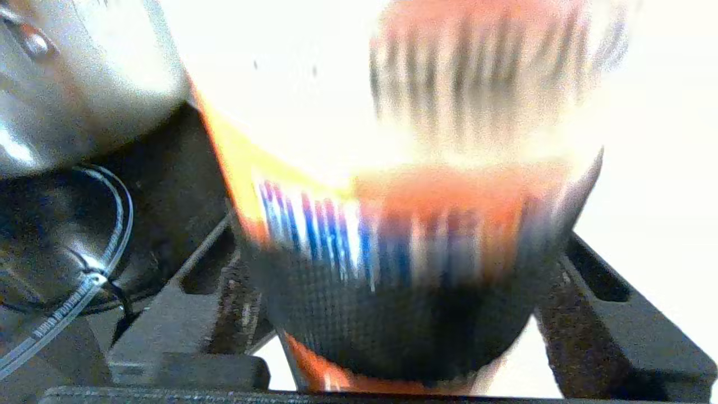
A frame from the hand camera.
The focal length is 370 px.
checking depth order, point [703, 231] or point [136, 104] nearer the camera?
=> That would be point [703, 231].
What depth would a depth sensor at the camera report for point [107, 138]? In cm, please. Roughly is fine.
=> Roughly 25 cm from the viewpoint.
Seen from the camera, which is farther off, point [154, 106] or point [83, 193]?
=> Point [154, 106] is further.
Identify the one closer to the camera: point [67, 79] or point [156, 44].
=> Point [67, 79] is closer.
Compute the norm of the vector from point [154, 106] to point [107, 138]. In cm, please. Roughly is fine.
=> Roughly 4 cm.
